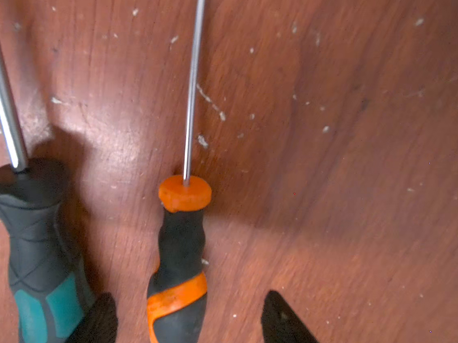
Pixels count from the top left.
Query: how far do the fingers have to go forward to get to the screwdriver at (176, 285)
Roughly is fine. Tell me briefly.
Result: Approx. 0.01 m.
